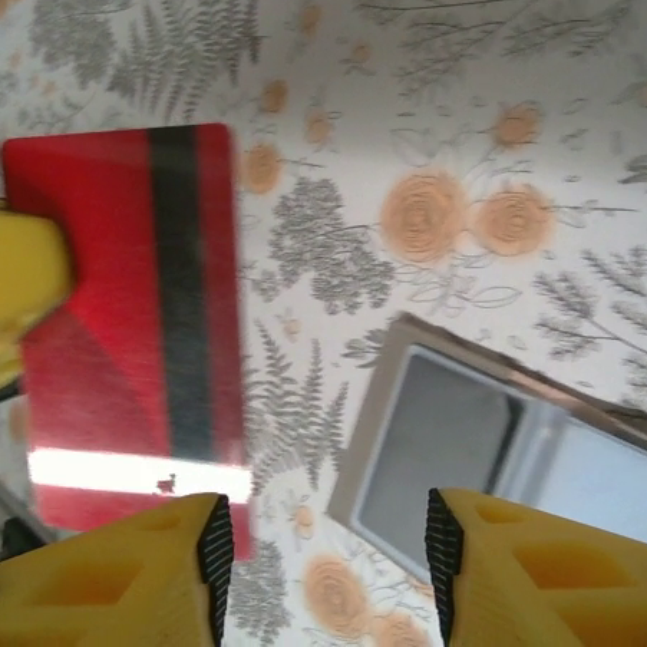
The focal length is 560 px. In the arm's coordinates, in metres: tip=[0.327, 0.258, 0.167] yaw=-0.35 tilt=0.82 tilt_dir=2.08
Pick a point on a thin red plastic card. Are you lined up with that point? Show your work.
Thin red plastic card: pixel (134, 333)
Where the gripper would land if lowered straight down: (573, 411)
Gap right in the picture ≈ -0.039 m
Gap up in the picture ≈ 0.031 m
Picture right, in the arm's axes = (cos(yaw), sin(yaw)) = (cos(-0.35), sin(-0.35)) = (0.939, -0.343)
Picture up, in the arm's axes = (-sin(yaw), cos(yaw)) = (0.343, 0.939)
Move = gap right × picture right + gap up × picture up = -0.039 × (0.939, -0.343) + 0.031 × (0.343, 0.939) = (-0.026, 0.042) m
Goal = tip + move = (0.327, 0.258) + (-0.026, 0.042) = (0.301, 0.300) m
Distance to move = √((-0.026)² + 0.042²) = 0.049 m
Lined up (within 0.02 m)? 0.049 ≥ 0.02, so no
